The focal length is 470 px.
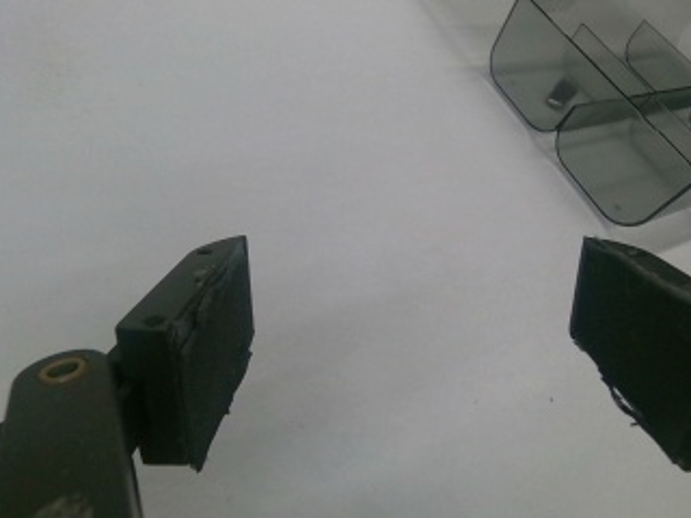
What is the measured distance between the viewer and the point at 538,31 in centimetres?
21.7

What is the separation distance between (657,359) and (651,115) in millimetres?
235

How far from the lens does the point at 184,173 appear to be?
18.0 centimetres

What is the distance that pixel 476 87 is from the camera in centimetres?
24.8

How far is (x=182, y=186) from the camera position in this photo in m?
0.177

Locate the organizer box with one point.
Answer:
(651, 119)

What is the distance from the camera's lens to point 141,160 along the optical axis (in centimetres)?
17.9

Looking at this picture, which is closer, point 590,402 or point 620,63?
point 590,402

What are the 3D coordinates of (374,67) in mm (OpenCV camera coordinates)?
(15, -97, 236)

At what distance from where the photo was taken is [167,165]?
180mm

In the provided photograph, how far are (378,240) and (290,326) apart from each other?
5.0 cm

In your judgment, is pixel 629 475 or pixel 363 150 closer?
pixel 629 475

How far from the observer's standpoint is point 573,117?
213 millimetres

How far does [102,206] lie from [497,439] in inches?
6.13

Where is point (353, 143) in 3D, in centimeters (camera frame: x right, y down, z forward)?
(0.3, -5.1, 20.5)

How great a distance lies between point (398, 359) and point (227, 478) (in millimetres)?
63

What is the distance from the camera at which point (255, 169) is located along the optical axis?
18.7cm

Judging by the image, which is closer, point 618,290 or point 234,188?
point 618,290
